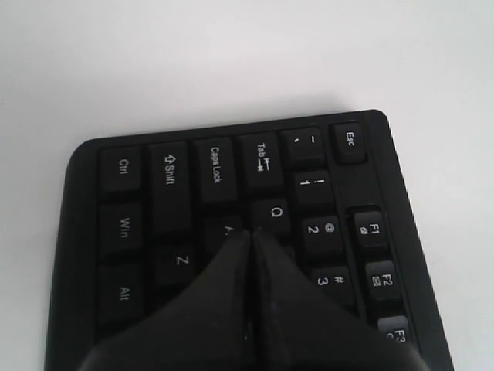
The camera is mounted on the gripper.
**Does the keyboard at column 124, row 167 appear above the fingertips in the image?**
yes

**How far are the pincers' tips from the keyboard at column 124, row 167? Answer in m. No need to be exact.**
0.07

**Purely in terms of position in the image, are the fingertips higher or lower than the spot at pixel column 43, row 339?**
higher

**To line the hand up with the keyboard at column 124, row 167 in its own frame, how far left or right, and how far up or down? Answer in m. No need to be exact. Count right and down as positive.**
[-0.05, -0.02]

